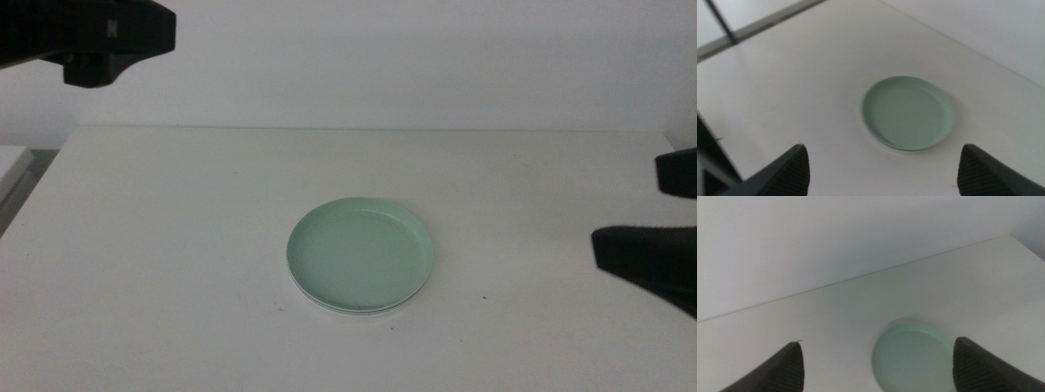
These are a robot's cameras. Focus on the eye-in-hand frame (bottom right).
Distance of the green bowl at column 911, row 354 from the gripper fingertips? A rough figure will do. About 0.43 m.
